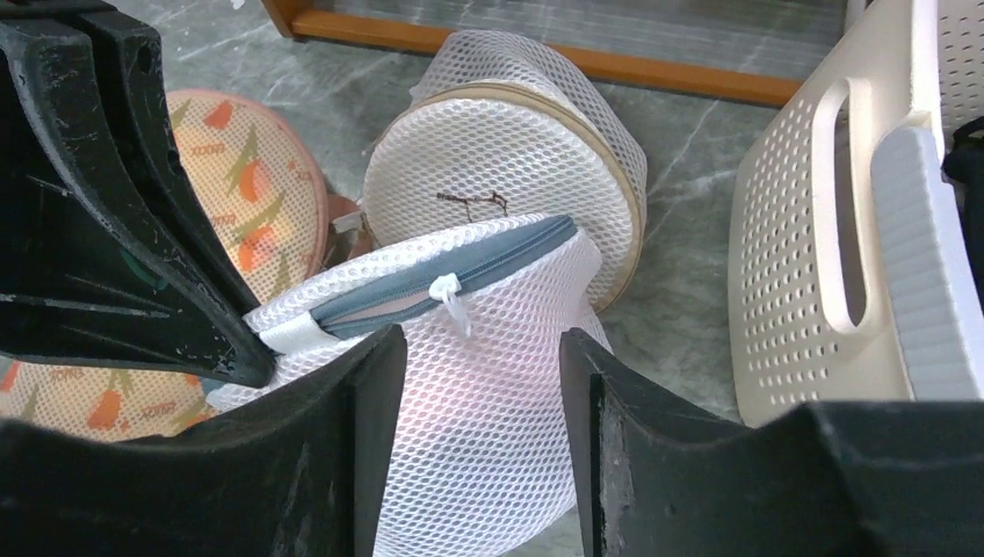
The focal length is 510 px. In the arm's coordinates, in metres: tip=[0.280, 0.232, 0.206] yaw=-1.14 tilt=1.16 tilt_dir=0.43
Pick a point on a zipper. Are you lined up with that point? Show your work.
Zipper: at (464, 270)
Where the gripper would land if lowered straight down: (485, 357)
Error right in the picture ~ -0.007 m
Error up in the picture ~ 0.026 m
Picture right, in the arm's axes = (cos(yaw), sin(yaw)) = (cos(-1.14), sin(-1.14)) = (0.418, -0.909)
Picture up, in the arm's axes = (-sin(yaw), cos(yaw)) = (0.909, 0.418)
Move = error right * picture right + error up * picture up = -0.007 * (0.418, -0.909) + 0.026 * (0.909, 0.418) = (0.021, 0.017) m
New position = tip + move = (0.280, 0.232) + (0.021, 0.017) = (0.301, 0.249) m
Length of the move = sqrt(0.021**2 + 0.017**2) = 0.027 m
Lined up (within 0.02 m)? 0.027 >= 0.02, so no
